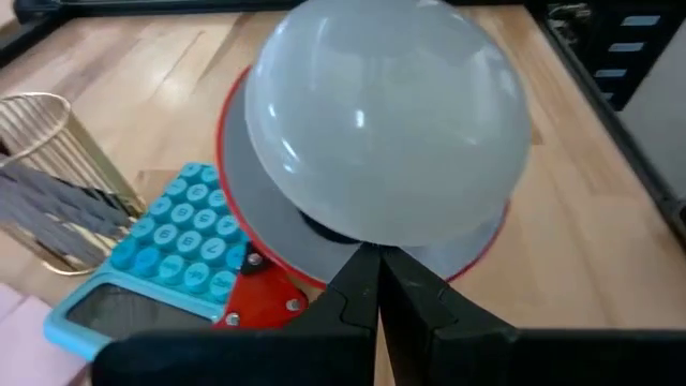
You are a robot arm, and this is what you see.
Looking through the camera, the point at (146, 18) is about 55.4 centimetres away.
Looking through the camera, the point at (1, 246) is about 27.0 centimetres away.
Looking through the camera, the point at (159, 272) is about 21.8 centimetres away.
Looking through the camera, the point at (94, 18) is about 56.6 centimetres away.
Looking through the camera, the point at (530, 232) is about 25.4 centimetres away.
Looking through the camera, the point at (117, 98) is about 40.5 centimetres away.
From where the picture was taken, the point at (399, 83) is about 10.0 centimetres away.
